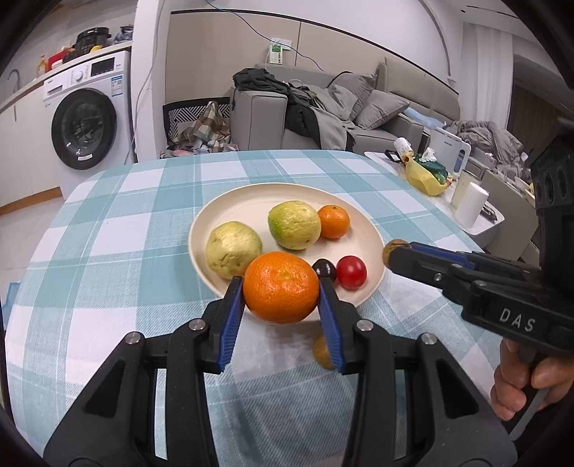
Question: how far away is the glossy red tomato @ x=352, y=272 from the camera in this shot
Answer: It's 17.9cm away.

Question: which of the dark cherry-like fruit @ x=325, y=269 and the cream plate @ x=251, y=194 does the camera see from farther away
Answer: the cream plate

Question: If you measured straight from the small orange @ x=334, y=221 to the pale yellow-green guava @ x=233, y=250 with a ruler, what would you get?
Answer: Approximately 11.6cm.

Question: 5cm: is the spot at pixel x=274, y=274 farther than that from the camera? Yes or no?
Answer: Yes

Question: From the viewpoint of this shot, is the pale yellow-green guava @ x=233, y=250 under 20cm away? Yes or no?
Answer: Yes

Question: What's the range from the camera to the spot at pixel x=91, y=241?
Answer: About 19.7cm from the camera.

